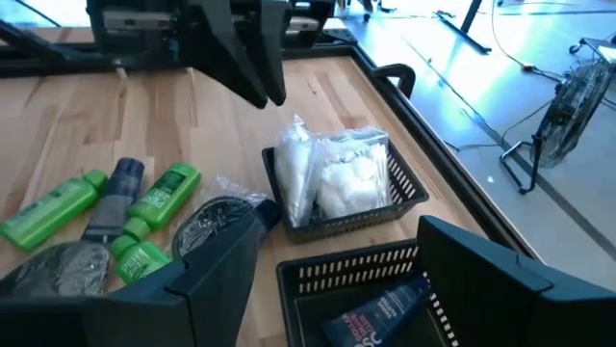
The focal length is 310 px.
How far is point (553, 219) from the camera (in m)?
1.47
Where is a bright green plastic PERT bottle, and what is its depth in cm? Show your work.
Position in the image: (48, 215)
Endpoints: (47, 195), (66, 224)
Span in the image = sqrt((66 - 47)^2 + (224 - 195)^2) = 35 px
True span: about 3.5 cm
Distance = focal length * true span / span in the image = 310 * 3.5 / 35 = 31.0 cm
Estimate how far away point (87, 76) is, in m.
0.50
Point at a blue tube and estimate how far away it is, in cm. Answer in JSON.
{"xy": [364, 327], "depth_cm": 26.6}
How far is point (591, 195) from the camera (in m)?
1.60
